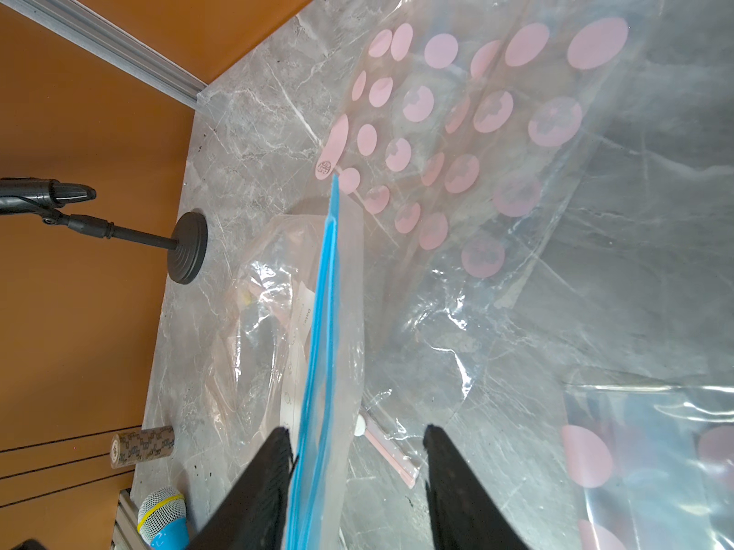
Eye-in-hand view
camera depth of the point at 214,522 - 6.2cm
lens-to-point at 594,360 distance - 17.6cm
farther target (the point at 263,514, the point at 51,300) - the point at 51,300
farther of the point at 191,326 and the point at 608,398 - the point at 191,326
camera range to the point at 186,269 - 48.0cm
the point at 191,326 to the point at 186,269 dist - 8.5cm
